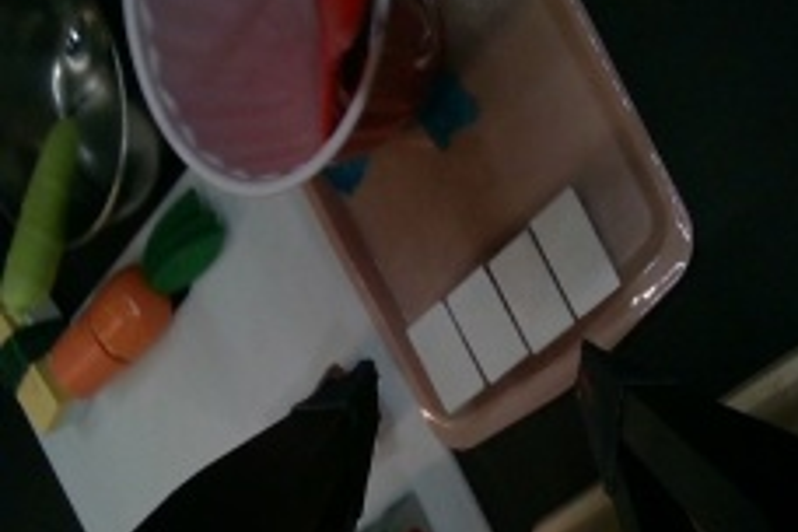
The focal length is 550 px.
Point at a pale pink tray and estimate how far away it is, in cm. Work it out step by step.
Position in the image: (554, 113)
Edges: (319, 215), (607, 63)
Span in the image = √((607 − 319)² + (215 − 63)²) = 326 px
Physical span ≈ 15.5 cm
Distance from the camera = focal length × physical span / span in the image = 550 × 15.5 / 326 = 26.2 cm
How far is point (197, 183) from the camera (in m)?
0.325
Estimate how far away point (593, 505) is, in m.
0.279
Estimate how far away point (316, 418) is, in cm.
10.9
